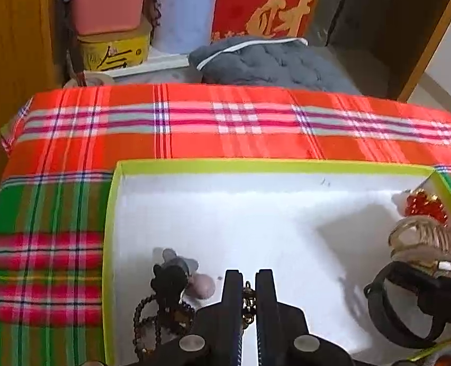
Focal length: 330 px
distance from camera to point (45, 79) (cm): 54.0
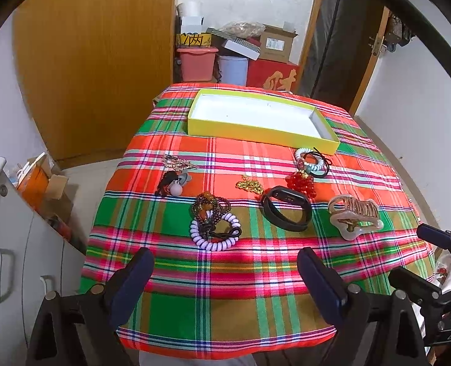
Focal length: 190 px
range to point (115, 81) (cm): 63.2
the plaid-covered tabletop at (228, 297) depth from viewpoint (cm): 15.5
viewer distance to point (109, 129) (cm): 80.4
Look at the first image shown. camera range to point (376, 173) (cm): 25.8
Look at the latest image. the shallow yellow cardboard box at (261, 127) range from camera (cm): 29.7
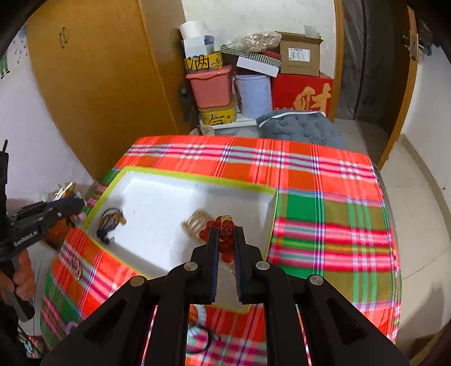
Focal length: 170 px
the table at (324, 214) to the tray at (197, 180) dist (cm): 19.2
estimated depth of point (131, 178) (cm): 31.1
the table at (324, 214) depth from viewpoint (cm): 21.4
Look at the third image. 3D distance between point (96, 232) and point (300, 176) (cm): 35.8
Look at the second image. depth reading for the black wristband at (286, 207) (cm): 23.4
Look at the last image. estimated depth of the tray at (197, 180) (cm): 25.7
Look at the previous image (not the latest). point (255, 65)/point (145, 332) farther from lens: point (255, 65)
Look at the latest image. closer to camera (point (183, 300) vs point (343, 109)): point (183, 300)
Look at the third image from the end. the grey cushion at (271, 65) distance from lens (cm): 82.1
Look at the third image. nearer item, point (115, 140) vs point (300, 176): point (300, 176)
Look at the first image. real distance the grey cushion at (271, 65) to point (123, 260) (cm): 74.8
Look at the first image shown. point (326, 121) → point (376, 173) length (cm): 9.6
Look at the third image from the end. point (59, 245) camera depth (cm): 19.5
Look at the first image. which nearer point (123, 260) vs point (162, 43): point (123, 260)
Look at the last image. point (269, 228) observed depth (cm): 20.1
